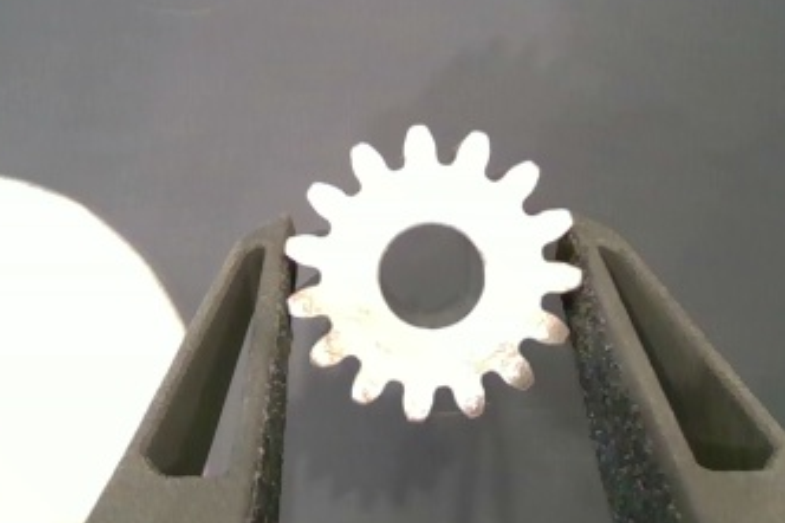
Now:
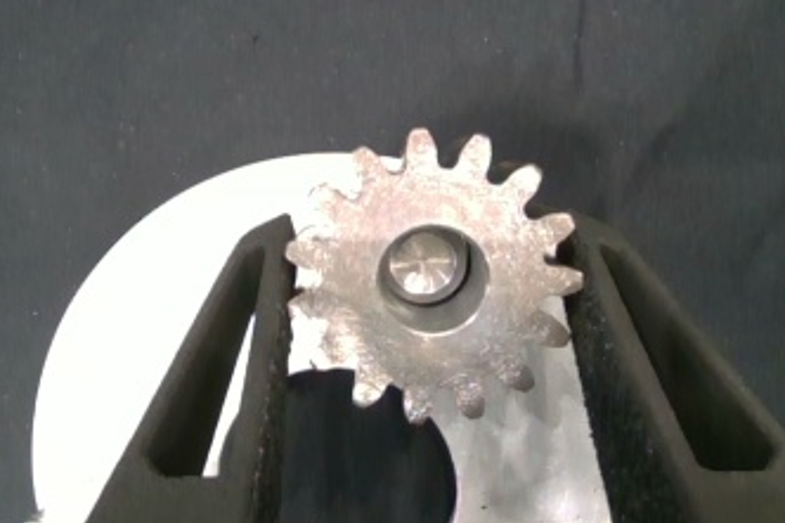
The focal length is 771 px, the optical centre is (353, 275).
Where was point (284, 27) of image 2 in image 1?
out of view
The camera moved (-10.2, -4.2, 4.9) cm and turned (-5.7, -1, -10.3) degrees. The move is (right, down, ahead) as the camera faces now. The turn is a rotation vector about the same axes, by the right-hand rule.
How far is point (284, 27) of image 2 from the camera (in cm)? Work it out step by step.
In image 1: out of view, so can't triangulate
Estimated depth: about 15.8 cm
